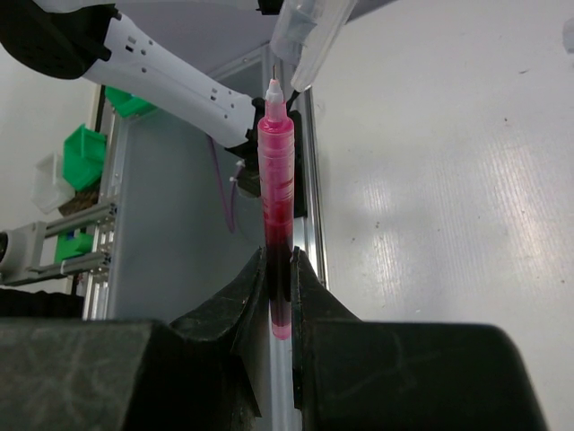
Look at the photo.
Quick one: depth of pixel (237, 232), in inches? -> about 24.8 inches
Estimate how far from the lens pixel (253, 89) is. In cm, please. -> about 71.4 centimetres
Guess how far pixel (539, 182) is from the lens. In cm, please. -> about 42.5 centimetres
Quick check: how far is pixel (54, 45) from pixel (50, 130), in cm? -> about 206.4 centimetres
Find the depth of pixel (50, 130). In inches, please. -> about 77.8 inches
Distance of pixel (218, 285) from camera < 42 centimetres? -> nope
